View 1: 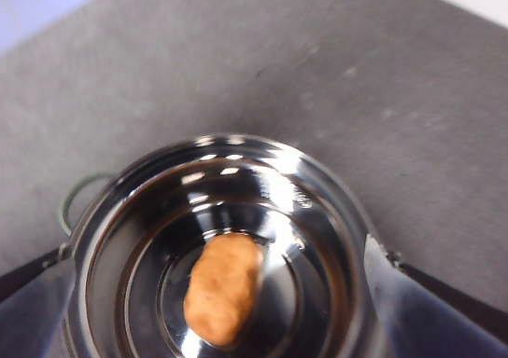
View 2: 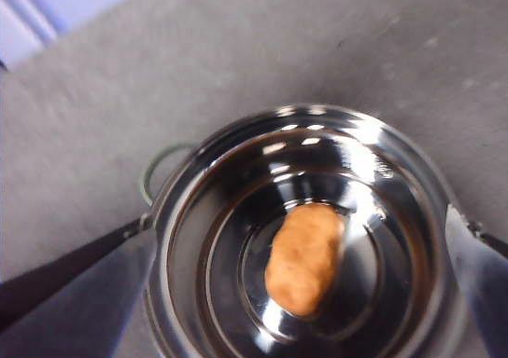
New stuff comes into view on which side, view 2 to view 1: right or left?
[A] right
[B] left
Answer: [A] right
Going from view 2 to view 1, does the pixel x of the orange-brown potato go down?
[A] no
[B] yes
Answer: [B] yes
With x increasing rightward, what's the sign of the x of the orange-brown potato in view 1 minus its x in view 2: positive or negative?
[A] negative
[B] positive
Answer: [A] negative
